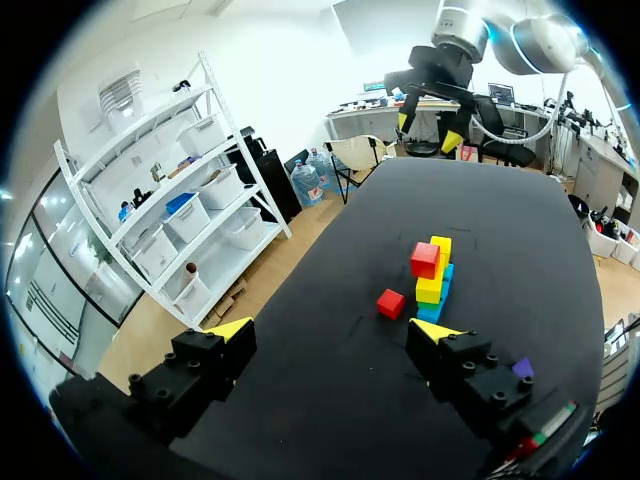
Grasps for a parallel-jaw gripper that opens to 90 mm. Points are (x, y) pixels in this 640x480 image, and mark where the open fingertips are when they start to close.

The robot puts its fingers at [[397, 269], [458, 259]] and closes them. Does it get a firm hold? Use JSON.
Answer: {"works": true}

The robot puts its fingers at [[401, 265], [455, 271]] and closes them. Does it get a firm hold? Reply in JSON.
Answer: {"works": true}

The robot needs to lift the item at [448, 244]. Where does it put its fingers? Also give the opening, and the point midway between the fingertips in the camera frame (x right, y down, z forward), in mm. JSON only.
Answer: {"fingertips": [[409, 257], [451, 265]], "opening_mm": 58, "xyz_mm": [130, 22, 250]}

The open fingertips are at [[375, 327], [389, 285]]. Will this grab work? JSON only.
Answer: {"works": true}

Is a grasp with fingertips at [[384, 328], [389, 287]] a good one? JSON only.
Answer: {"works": true}

